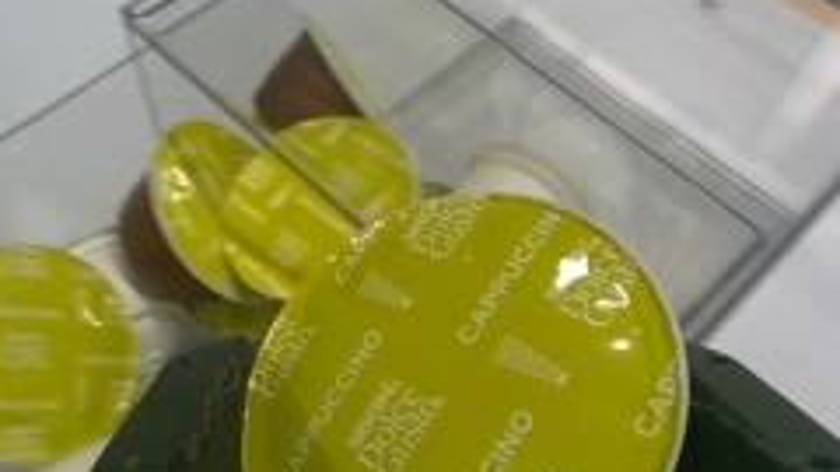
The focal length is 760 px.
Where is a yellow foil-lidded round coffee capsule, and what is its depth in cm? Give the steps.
Location: (26, 340)
Edges: (24, 246), (24, 463)
Span in the image = 463 - 246 = 217 px
Actual span ~ 5.2 cm
Depth = focal length * actual span / span in the image = 760 * 5.2 / 217 = 18.2 cm
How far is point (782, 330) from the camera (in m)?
0.286
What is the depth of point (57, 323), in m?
0.183
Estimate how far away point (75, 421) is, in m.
0.182
